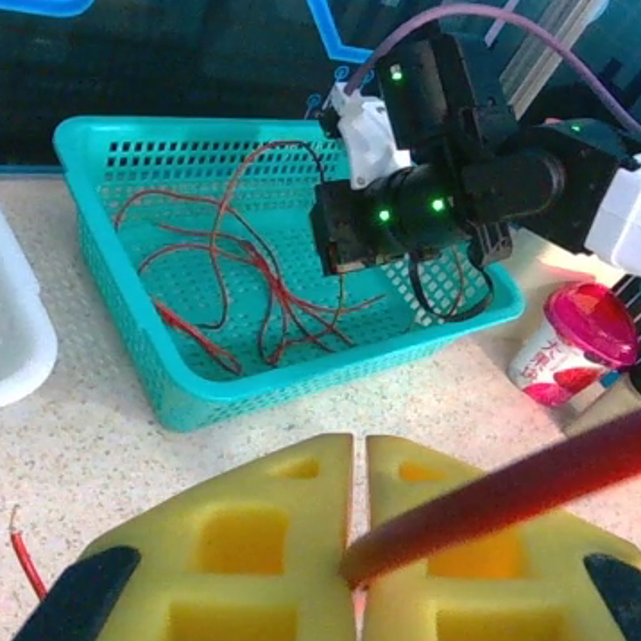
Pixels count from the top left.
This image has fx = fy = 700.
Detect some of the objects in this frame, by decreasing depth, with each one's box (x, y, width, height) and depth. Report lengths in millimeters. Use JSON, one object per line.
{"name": "pink lidded cup", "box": [509, 283, 130, 123], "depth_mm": 630}
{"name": "teal plastic basket", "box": [54, 116, 471, 316], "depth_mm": 555}

